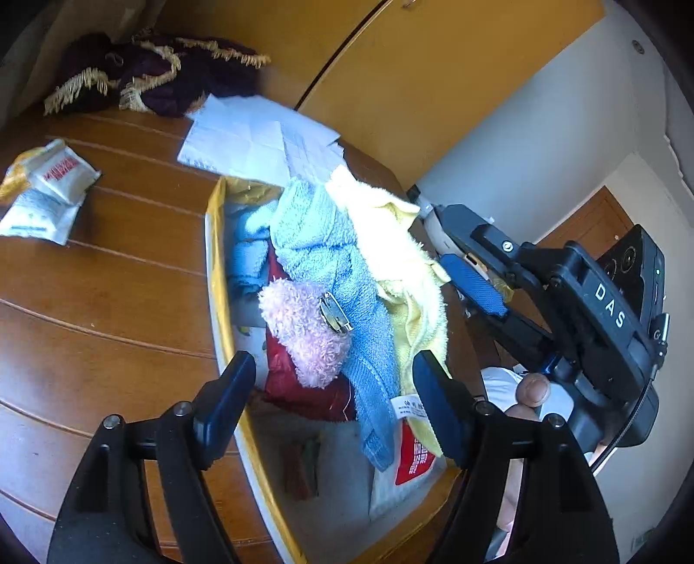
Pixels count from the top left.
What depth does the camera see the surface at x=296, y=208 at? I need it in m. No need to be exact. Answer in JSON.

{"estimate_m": 0.17}

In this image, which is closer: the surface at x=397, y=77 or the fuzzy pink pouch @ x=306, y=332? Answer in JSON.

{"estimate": "fuzzy pink pouch @ x=306, y=332"}

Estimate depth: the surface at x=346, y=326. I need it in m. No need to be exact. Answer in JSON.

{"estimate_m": 0.14}

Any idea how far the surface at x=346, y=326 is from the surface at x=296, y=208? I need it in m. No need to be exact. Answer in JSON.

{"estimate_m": 0.08}

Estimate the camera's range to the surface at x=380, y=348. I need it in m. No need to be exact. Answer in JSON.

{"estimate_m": 0.16}

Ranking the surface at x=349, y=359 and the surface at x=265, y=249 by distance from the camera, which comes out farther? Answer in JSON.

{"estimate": "surface at x=265, y=249"}

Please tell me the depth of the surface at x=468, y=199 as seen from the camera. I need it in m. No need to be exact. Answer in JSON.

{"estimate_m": 1.57}

